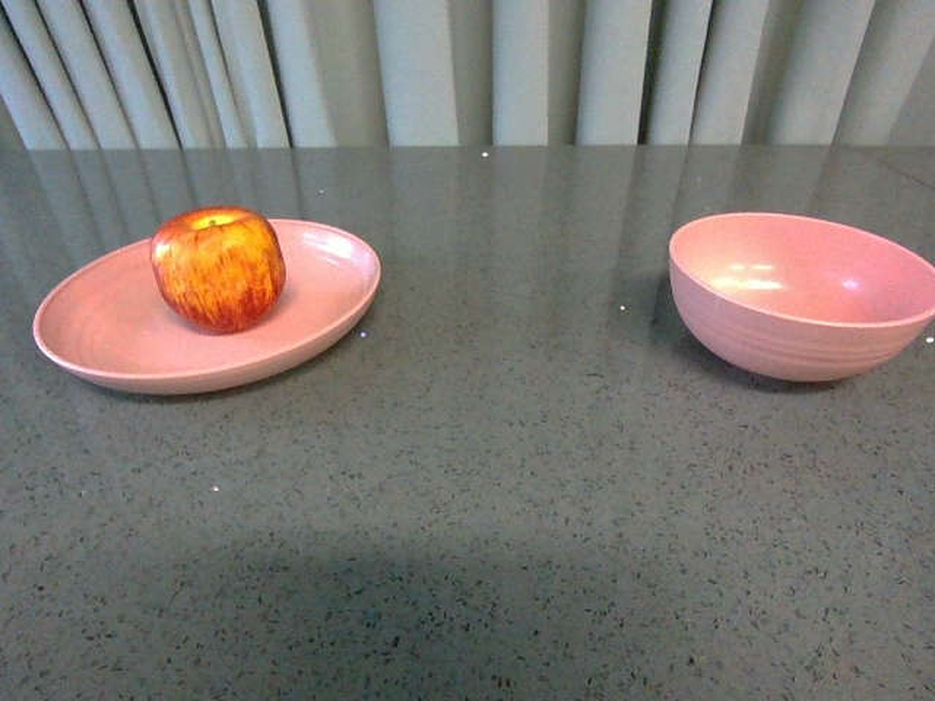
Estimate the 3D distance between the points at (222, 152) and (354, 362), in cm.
51.8
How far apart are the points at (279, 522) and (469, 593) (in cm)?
8.5
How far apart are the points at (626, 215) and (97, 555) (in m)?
0.475
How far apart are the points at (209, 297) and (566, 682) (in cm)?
25.7
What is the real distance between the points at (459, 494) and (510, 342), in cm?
12.4
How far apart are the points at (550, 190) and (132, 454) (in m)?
0.450
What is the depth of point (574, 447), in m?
0.271
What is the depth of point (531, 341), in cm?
34.7
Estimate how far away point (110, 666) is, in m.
0.188
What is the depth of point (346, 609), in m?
0.204
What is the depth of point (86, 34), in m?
0.630
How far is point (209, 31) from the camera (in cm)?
62.1
